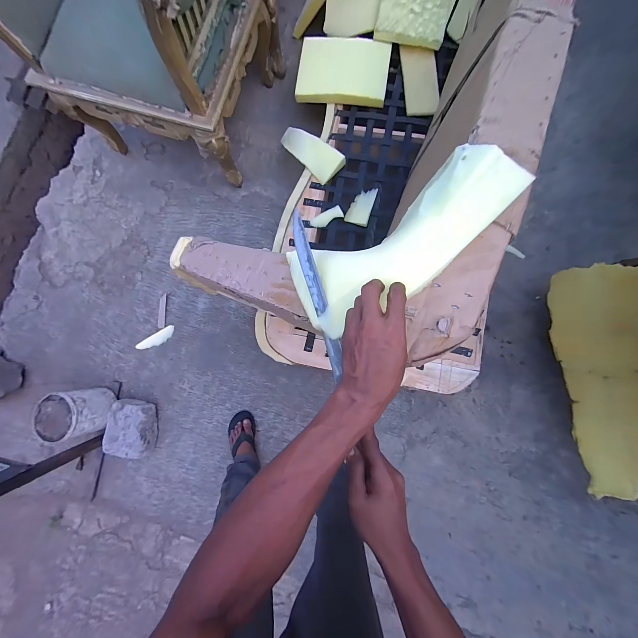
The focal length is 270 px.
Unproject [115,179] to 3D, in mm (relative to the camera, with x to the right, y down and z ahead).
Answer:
(-947, -651, 1248)

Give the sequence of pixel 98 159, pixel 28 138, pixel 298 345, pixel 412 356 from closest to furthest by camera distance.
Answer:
pixel 412 356
pixel 298 345
pixel 98 159
pixel 28 138

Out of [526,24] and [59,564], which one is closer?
[526,24]

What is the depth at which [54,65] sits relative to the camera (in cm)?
87.7

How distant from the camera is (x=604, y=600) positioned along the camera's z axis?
39.47 inches

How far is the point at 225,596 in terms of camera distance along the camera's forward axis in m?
0.227

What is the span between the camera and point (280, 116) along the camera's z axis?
1270mm

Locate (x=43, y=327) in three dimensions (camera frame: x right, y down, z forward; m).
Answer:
(-1.205, 0.038, 1.170)

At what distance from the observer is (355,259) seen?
0.393 meters

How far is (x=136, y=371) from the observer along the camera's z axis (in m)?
1.140

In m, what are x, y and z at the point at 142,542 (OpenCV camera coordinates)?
(-0.726, 0.918, 1.100)

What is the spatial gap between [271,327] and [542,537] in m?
1.305

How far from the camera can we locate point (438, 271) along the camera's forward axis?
14.29 inches

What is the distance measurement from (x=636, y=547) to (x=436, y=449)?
0.816 meters

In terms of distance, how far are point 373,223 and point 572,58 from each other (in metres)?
1.266

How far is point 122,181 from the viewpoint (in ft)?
4.077

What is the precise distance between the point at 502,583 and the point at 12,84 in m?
3.107

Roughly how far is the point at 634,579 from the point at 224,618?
168.6 cm

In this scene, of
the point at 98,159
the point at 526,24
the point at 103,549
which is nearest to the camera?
the point at 526,24

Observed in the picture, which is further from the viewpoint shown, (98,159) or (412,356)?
(98,159)

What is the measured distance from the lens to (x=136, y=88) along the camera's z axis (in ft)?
3.518

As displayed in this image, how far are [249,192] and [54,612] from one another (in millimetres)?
1865

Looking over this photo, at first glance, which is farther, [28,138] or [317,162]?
[28,138]
